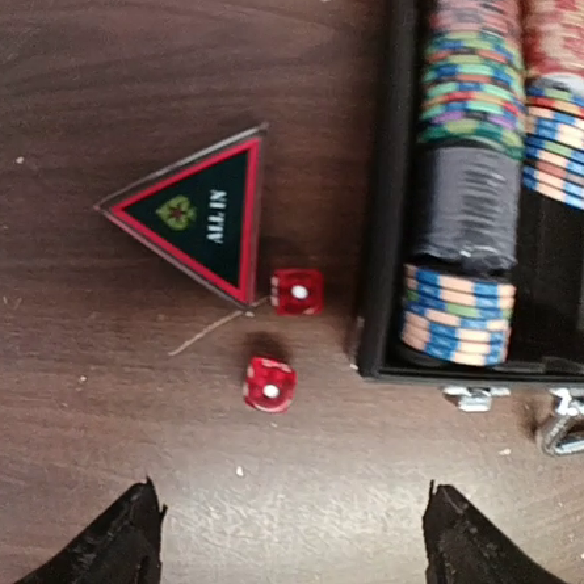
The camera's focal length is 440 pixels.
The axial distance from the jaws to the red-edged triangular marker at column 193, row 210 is 9 centimeters.
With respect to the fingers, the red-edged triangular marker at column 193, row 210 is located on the left.
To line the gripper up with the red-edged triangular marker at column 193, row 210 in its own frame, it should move 4 centimeters left and 5 centimeters up.
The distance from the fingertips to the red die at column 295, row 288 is 8 centimeters.
